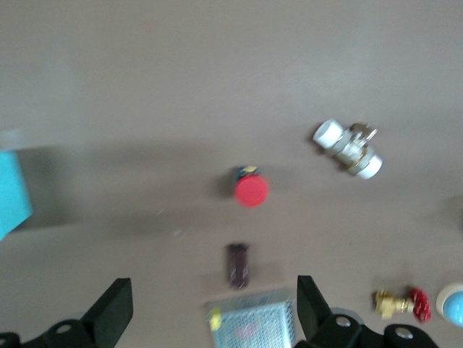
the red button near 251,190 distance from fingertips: 17.4 centimetres
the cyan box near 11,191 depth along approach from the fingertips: 18.6 centimetres
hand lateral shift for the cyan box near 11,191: Left: 26.9 centimetres
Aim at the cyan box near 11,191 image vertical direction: Up
